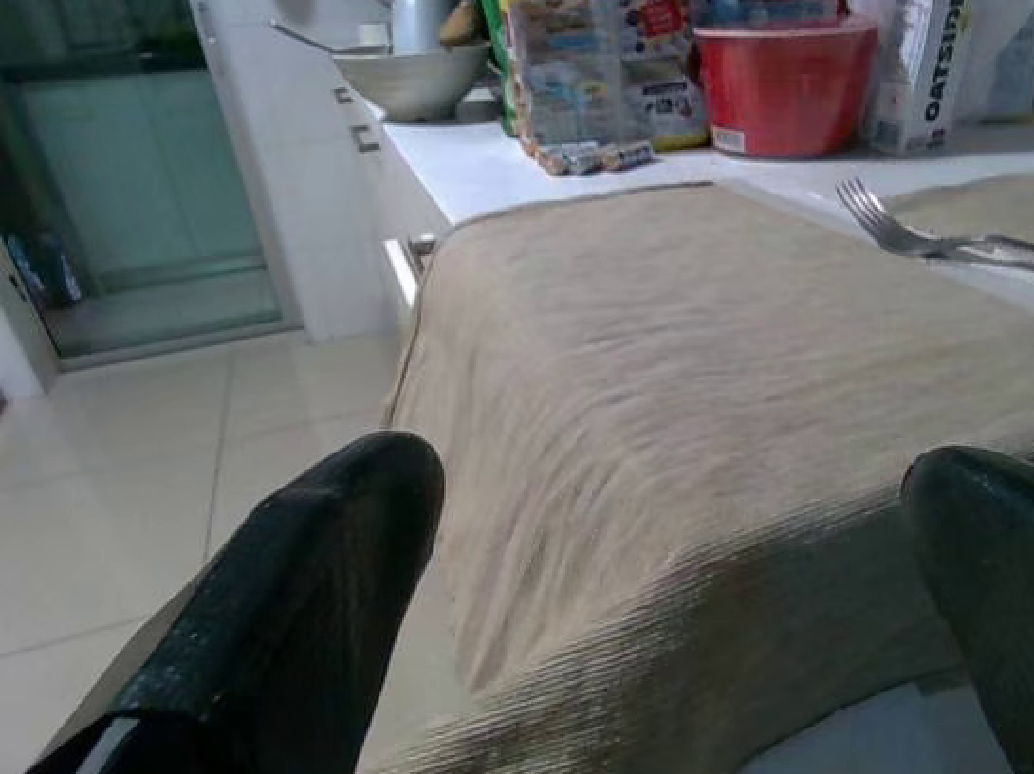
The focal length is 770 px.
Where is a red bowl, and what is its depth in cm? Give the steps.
Location: (773, 76)
Edge pixels: (707, 95), (868, 83)
Span in the image = √((868 − 707)² + (95 − 83)²) = 161 px
Real span ≈ 11.0 cm
Distance from the camera = focal length × real span ÷ span in the image = 770 × 11.0 ÷ 161 = 52.6 cm
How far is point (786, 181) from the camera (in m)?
0.487
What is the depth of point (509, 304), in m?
0.328
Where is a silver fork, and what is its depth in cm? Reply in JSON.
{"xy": [896, 236], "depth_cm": 36.9}
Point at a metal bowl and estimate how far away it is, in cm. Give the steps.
Location: (414, 86)
Edge pixels: (352, 85), (477, 81)
Span in the image = √((477 − 352)² + (85 − 81)²) = 125 px
Real span ≈ 12.1 cm
Distance from the camera = focal length × real span ÷ span in the image = 770 × 12.1 ÷ 125 = 74.5 cm
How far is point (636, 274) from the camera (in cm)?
34.5
